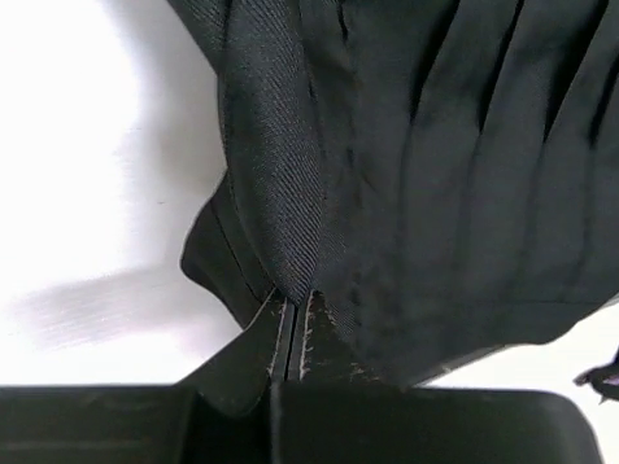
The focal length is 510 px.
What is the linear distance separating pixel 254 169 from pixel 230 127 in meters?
0.01

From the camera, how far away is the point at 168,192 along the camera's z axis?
0.21 metres

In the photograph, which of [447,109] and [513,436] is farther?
[447,109]

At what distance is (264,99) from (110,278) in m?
0.12

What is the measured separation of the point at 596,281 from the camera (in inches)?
14.92

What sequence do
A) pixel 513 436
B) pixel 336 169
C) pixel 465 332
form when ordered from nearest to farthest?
1. pixel 513 436
2. pixel 336 169
3. pixel 465 332

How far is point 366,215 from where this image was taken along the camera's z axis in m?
0.25

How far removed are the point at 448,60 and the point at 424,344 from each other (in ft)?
0.56

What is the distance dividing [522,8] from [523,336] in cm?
22.6

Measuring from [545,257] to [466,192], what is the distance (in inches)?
4.00

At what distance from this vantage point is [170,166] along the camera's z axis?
0.20 meters

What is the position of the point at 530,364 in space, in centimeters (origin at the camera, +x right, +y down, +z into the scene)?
(17.9, 10.8, 40.5)

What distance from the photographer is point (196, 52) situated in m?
0.19

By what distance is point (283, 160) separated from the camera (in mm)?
131

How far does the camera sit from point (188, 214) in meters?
0.22

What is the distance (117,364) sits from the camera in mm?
229

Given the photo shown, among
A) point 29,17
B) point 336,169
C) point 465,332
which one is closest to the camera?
point 29,17

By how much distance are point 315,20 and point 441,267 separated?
158 mm

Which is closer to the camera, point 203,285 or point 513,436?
point 513,436

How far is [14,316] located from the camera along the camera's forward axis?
0.20 meters

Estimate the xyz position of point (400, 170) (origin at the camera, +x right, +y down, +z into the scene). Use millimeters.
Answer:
(45, -30, 253)

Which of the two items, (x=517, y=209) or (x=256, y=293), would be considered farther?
(x=517, y=209)

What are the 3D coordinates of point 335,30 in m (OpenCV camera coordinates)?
(0.011, -0.083, 0.210)
